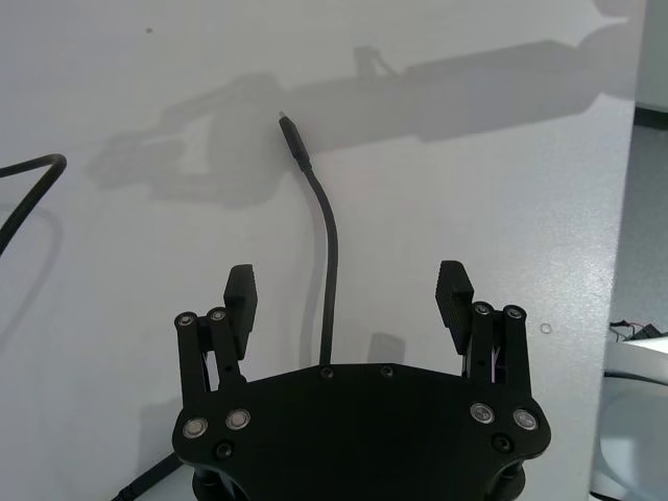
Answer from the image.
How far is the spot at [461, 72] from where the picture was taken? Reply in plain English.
Judging by eye, the spot at [461, 72] is 10.3 in from the camera.
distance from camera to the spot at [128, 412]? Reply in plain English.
The spot at [128, 412] appears at a camera distance of 7.6 in.
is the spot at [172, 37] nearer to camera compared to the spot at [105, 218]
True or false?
false
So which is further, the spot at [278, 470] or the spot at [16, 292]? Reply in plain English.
Comparing the spot at [16, 292] and the spot at [278, 470], the more distant object is the spot at [16, 292].
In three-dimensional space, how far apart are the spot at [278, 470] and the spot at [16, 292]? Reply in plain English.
The spot at [278, 470] and the spot at [16, 292] are 8.4 in apart.
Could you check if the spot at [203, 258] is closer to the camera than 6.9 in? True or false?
false
